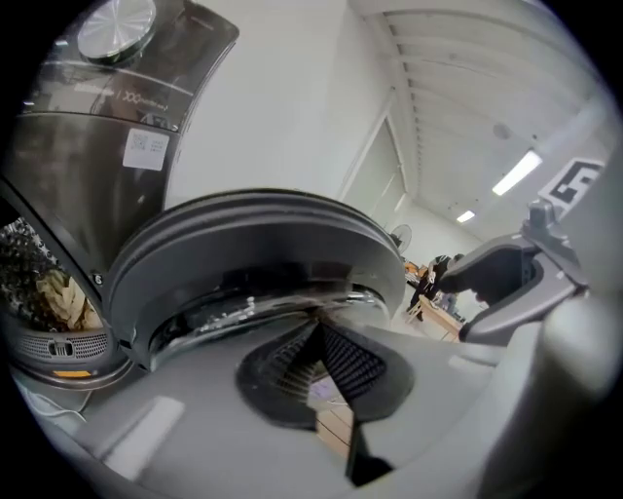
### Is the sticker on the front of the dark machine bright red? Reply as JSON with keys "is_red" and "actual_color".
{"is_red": false, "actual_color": "white"}

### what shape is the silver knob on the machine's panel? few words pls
Round, like a disc

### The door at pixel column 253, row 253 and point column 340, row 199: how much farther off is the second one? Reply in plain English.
Point column 340, row 199 sits deeper in the scene than the door at pixel column 253, row 253, by 1.428 meters.

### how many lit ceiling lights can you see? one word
Two

